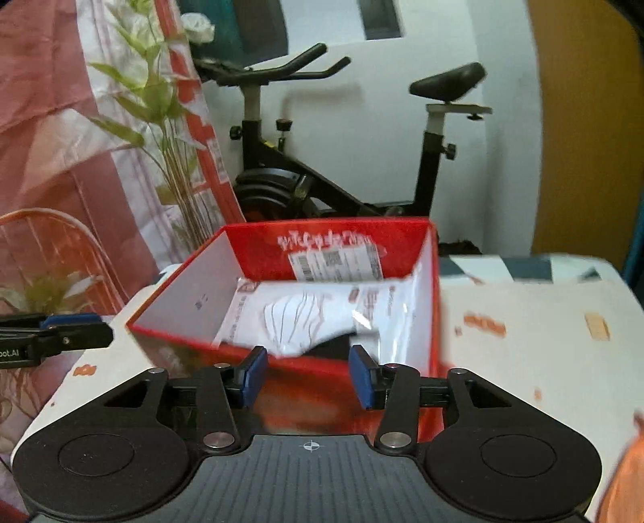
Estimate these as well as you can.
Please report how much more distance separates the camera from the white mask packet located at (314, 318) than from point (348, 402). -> 141 mm.
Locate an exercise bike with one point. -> (323, 186)
